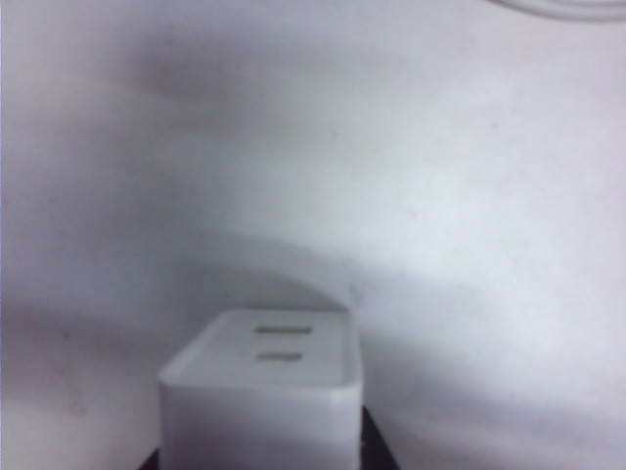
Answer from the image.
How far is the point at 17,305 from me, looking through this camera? It's about 12.3 cm away.
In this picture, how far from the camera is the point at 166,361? The point at 166,361 sits about 11.9 cm away.
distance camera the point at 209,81 That's 10.9 cm.
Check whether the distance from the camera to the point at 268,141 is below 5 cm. no
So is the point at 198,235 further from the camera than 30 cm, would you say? no
